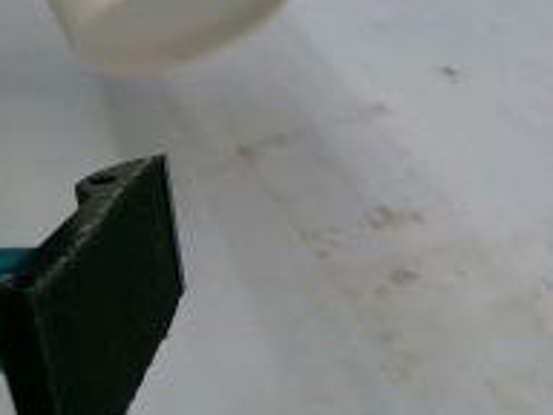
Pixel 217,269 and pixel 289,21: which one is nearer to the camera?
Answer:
pixel 217,269
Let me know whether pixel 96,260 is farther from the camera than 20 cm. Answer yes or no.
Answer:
no
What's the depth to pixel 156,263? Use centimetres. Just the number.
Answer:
9.7
